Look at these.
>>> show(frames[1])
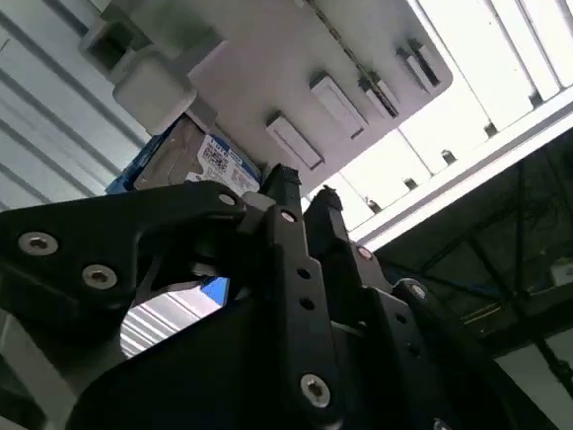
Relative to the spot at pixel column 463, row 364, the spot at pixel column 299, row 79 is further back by 213 mm.
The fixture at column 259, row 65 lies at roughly 305 mm from the camera.
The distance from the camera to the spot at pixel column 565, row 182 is 1257 mm.
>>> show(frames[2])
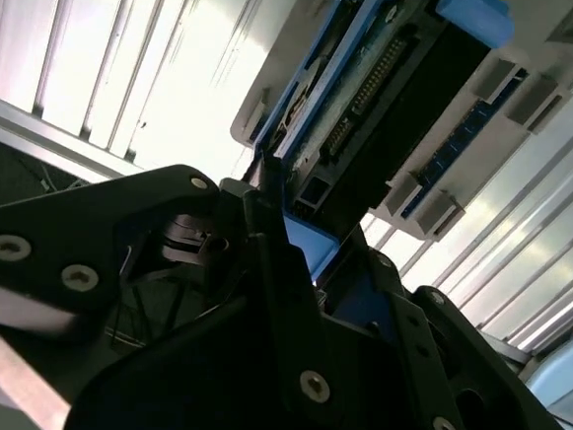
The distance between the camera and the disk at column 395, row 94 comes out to 107 mm.
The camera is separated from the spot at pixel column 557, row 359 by 412 mm.
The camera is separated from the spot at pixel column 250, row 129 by 314 mm.
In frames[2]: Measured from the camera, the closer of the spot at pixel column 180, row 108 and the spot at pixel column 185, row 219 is the spot at pixel column 185, row 219.
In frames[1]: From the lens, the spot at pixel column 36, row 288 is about 61 mm away.
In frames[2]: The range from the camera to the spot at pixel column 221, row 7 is 282 mm.
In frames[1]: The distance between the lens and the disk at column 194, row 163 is 258 mm.
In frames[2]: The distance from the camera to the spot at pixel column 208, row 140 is 330 mm.
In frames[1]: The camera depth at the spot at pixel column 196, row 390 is 63 mm.
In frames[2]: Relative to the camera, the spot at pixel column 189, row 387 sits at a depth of 62 mm.
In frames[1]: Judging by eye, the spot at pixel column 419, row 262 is 1425 mm from the camera.
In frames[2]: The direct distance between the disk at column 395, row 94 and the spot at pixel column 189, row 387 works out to 88 mm.
